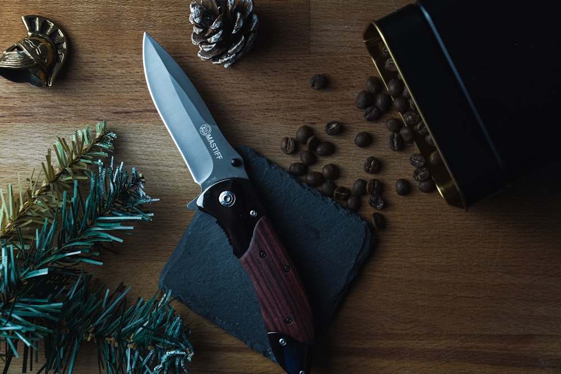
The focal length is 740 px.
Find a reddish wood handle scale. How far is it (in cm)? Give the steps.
Position in the image: (277, 284)
Endpoints: (255, 226), (301, 341)
Size in pixels = sqrt((301 - 255)**2 + (341 - 226)**2) = 124 px
Real size ~ 7.3 cm
Depth = focal length * real size / size in pixels = 740 * 7.3 / 124 = 43.6 cm
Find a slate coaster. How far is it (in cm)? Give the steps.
Position in the image: (302, 238)
Endpoints: (173, 295), (361, 219)
Size in pixels = sqrt((361 - 173)**2 + (295 - 219)**2) = 203 px
Real size ~ 12.4 cm
Depth = focal length * real size / size in pixels = 740 * 12.4 / 203 = 45.2 cm
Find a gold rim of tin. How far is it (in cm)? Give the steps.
Position in the image: (420, 143)
Endpoints: (368, 26), (465, 209)
Size in pixels = sqrt((465 - 368)**2 + (209 - 26)**2) = 207 px
Real size ~ 12.4 cm
Depth = focal length * real size / size in pixels = 740 * 12.4 / 207 = 44.3 cm
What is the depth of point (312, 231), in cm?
45.0
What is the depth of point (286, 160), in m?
0.454
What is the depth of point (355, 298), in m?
0.448
